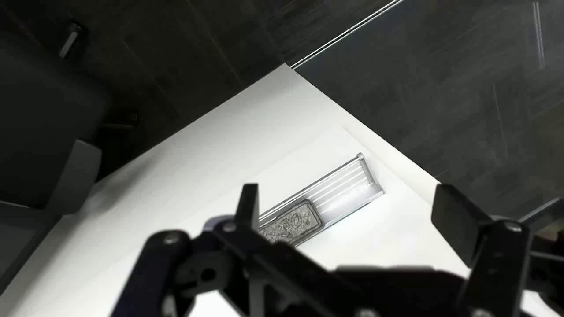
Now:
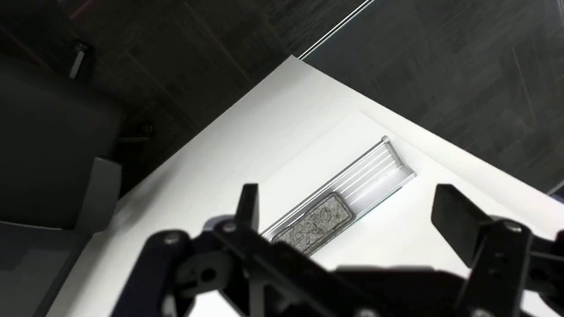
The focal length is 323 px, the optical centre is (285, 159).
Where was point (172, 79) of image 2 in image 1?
[164, 71]
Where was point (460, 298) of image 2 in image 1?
on the gripper
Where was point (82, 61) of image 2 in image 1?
[74, 41]
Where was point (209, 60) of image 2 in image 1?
[203, 57]
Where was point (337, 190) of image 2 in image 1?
[310, 198]
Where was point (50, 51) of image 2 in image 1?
[42, 27]
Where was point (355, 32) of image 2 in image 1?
[348, 50]
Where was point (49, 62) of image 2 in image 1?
[40, 37]
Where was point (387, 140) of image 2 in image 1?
[362, 157]
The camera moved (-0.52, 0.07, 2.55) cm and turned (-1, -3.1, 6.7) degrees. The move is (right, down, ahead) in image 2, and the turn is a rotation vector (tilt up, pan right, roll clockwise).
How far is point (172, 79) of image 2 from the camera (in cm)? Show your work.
Match in image 1: (164, 71)
Lens distortion: small
With the camera's turn undone = (164, 71) rotated by (1, 3.1, -6.7) degrees = (173, 80)
Shift in x = 173 − 172 = 1 px, too small to triangulate
Depth by eye ≈ 145.8 cm
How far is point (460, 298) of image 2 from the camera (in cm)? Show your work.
Match in image 1: it moves with the camera, so can't triangulate
Depth by eye ≈ 7.4 cm
